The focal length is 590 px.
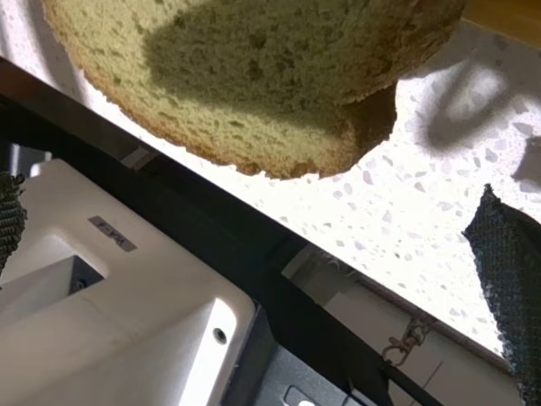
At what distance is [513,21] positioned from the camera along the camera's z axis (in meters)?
0.10

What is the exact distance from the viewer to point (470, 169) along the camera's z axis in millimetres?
148

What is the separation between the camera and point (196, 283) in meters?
0.35

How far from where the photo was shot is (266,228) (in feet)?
1.39

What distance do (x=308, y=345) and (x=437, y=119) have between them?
218 millimetres

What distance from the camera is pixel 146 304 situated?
0.32 meters

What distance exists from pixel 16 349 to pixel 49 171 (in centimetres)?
17.3

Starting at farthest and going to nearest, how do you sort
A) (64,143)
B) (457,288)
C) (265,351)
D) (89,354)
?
(64,143) → (265,351) → (89,354) → (457,288)

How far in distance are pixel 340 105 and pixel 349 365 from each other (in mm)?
250

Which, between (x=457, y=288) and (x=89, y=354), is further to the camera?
(x=89, y=354)

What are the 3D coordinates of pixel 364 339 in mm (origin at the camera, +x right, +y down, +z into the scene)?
(54, 80, 351)

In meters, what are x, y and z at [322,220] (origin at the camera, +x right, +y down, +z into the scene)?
(0.016, 0.006, 0.195)

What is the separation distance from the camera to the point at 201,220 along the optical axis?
1.351 ft

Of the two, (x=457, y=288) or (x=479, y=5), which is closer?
(x=479, y=5)

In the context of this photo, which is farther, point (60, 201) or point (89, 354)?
point (60, 201)

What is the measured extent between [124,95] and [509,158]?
8.9 centimetres

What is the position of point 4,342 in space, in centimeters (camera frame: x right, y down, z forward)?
(-12.8, 6.7, 26.7)

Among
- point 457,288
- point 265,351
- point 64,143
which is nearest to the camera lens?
point 457,288

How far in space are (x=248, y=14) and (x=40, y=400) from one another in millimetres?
218

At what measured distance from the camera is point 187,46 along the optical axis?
0.12 metres

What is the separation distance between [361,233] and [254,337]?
179 mm

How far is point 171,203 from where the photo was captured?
41.9 cm

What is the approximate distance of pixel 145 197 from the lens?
41.8 cm
